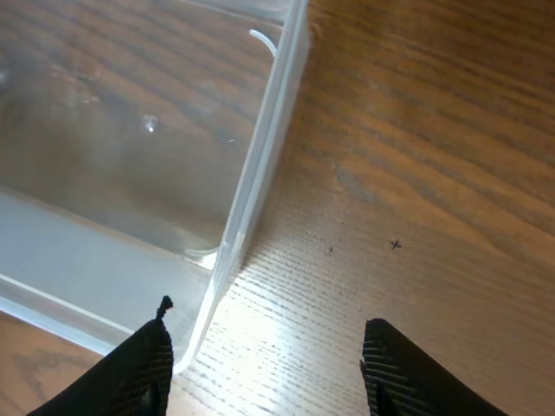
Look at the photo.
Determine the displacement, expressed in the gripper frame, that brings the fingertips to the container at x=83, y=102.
Left by 12.5cm, up by 2.2cm and forward by 20.4cm

